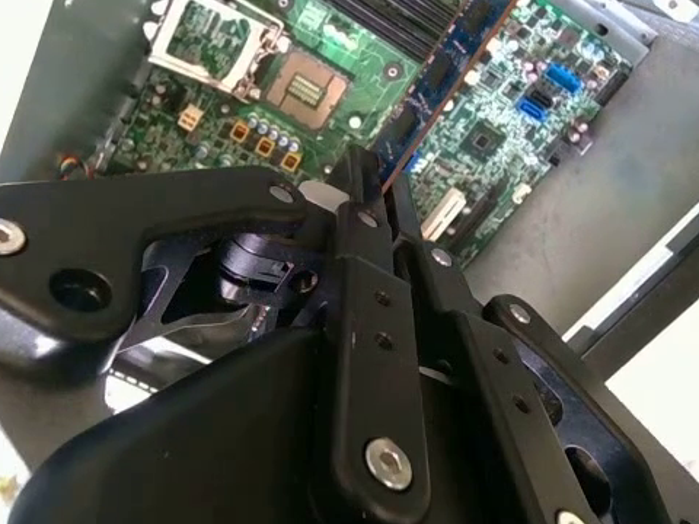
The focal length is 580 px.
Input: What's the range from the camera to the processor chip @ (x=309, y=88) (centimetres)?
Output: 35.1cm
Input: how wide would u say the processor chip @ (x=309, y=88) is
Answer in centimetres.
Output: 3.9cm
